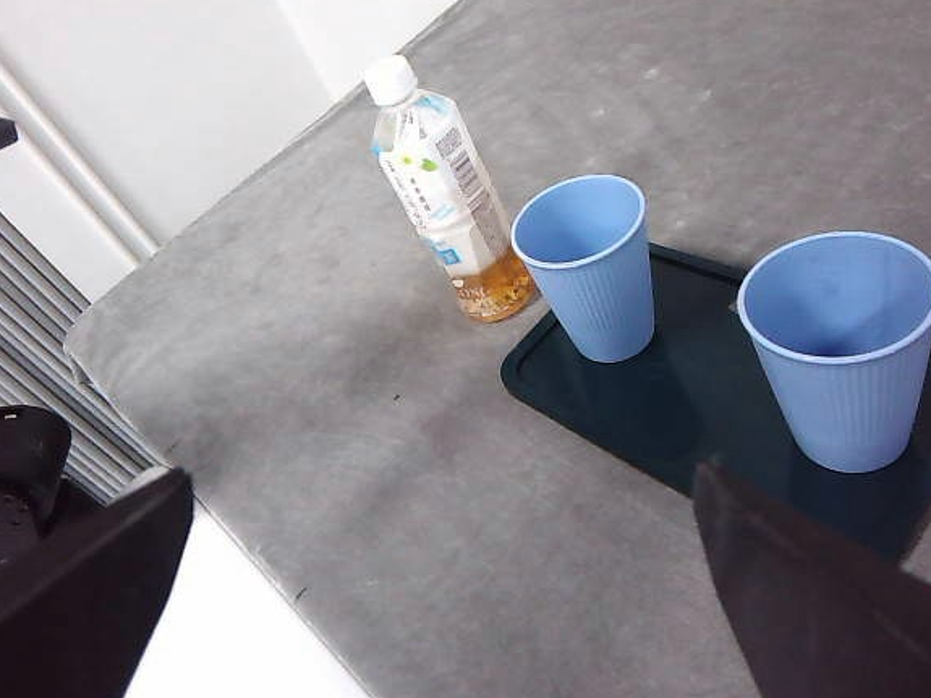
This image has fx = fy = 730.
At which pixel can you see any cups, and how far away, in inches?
(x=588, y=266), 17 in

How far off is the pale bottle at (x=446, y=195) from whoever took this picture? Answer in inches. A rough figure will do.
19

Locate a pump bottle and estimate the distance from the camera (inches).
no pump bottle in this image

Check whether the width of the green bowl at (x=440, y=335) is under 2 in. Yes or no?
not in the image

